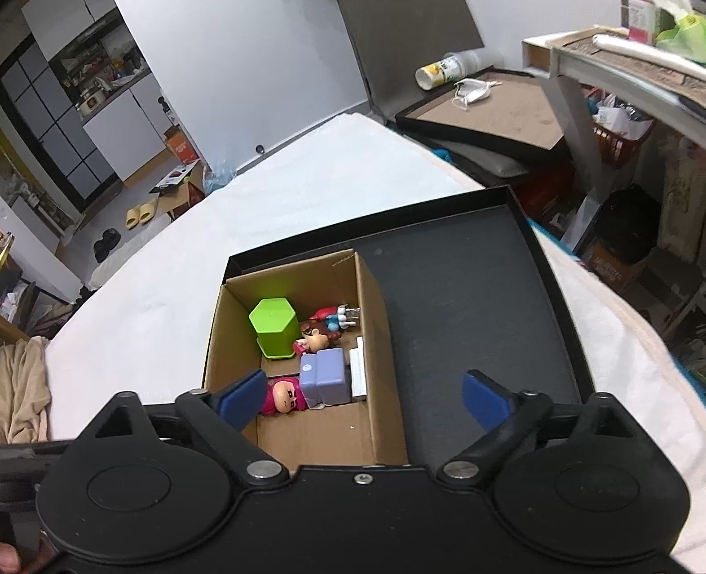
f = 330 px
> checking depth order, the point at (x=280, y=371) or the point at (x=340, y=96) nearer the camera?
the point at (x=280, y=371)
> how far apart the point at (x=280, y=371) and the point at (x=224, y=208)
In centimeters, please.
40.3 cm
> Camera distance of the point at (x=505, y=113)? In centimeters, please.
58.4 cm
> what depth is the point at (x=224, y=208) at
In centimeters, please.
61.8 cm
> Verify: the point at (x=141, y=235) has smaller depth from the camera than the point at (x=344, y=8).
no
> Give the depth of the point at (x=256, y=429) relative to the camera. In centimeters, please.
31.6 cm
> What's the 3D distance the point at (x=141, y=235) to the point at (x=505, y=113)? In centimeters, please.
181.6 cm
